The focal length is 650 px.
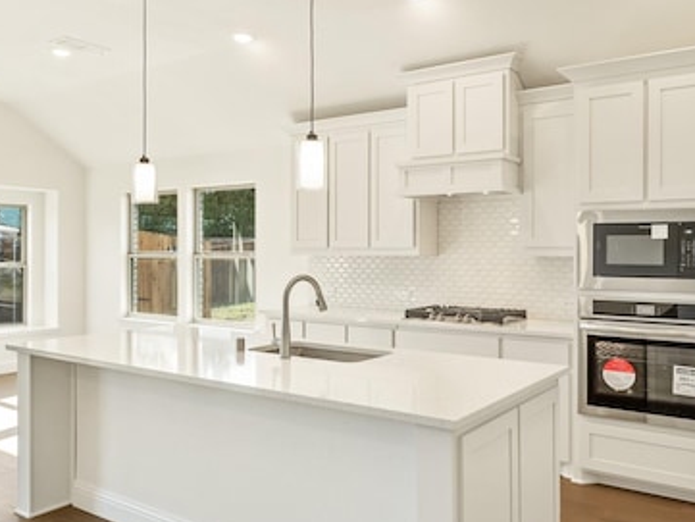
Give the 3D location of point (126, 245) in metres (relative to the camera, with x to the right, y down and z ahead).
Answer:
(-2.63, -0.19, 7.87)

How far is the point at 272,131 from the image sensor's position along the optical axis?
6227 mm

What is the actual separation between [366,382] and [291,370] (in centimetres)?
38

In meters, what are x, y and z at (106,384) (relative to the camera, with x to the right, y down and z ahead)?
(-1.27, 0.65, 3.52)

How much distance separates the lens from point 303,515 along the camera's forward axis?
8.96ft

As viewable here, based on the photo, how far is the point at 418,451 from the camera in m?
2.12

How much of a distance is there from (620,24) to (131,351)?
3.45 m

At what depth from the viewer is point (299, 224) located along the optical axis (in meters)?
5.76

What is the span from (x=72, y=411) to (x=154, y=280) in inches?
162

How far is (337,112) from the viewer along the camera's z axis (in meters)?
5.74

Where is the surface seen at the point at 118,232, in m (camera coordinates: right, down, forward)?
(-2.72, -0.35, 7.86)

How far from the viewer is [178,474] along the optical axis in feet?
10.5

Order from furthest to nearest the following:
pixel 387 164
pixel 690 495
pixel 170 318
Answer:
pixel 170 318
pixel 387 164
pixel 690 495

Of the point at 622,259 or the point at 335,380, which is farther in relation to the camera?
the point at 622,259

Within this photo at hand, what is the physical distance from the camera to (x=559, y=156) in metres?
4.33

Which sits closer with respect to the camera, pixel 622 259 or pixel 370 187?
pixel 622 259

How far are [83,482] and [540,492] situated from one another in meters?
2.47

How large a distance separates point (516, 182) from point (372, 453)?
262cm

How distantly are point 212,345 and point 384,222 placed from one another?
2.19m

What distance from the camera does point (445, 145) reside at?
4604 mm

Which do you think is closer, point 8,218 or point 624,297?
point 624,297

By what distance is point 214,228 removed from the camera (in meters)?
7.13

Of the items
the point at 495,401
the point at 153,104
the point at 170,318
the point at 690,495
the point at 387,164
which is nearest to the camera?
the point at 495,401
